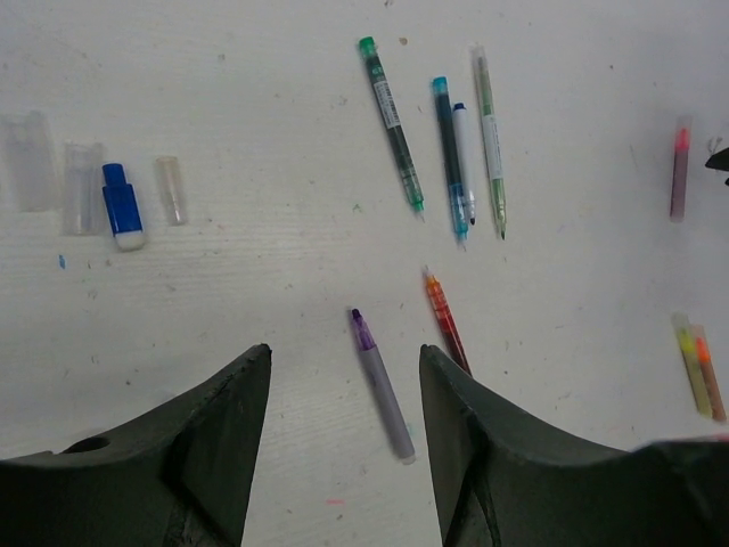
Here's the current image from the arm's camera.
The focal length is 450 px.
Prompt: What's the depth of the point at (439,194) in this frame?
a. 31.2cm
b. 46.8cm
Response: a

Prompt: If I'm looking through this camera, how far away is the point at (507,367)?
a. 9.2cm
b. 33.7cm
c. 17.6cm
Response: b

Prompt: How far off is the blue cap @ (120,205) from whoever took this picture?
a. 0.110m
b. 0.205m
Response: b

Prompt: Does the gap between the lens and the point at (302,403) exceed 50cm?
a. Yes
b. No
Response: b

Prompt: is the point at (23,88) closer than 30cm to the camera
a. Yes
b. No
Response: a

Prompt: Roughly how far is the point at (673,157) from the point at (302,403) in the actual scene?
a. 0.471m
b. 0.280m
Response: a

